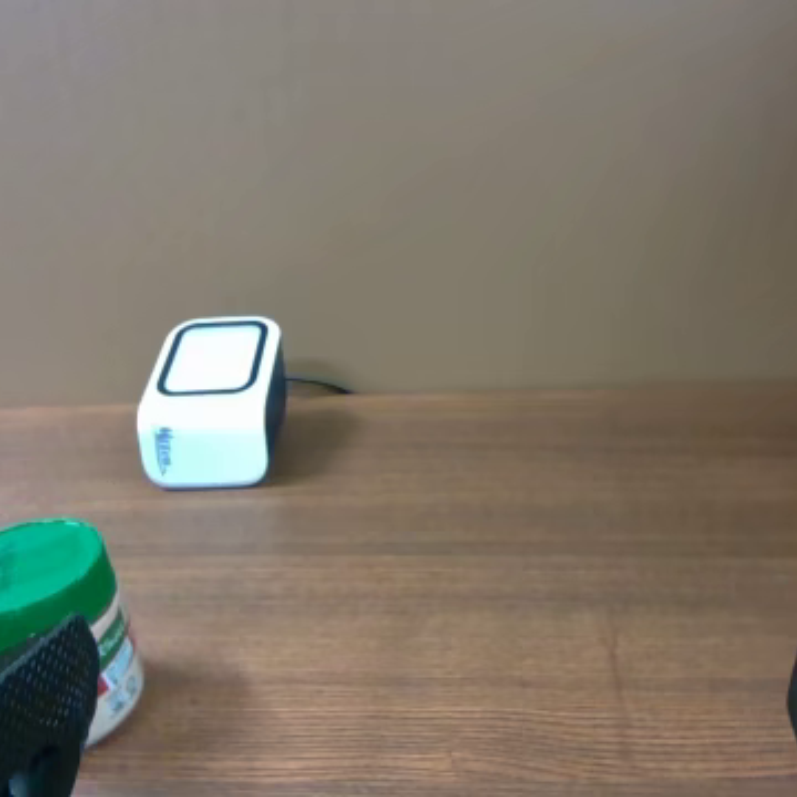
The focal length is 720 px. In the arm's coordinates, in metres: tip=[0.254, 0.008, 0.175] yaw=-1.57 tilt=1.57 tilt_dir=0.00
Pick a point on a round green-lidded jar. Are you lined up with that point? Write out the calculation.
Round green-lidded jar: pixel (32, 576)
Where the gripper would land, going straight down: below the picture
Error right in the picture ≈ -0.172 m
Error up in the picture ≈ 0.158 m
Picture right, in the arm's axes = (cos(yaw), sin(yaw)) = (cos(-1.57), sin(-1.57)) = (0.001, -1.000)
Picture up, in the arm's axes = (-sin(yaw), cos(yaw)) = (1.000, 0.001)
Move = error right × picture right + error up × picture up = -0.172 × (0.001, -1.000) + 0.158 × (1.000, 0.001) = (0.158, 0.172) m
New position = tip + move = (0.254, 0.008) + (0.158, 0.172) = (0.412, 0.180) m
Distance to move = √(0.158² + 0.172²) = 0.234 m
Lined up (within 0.02 m)? 0.234 ≥ 0.02, so no
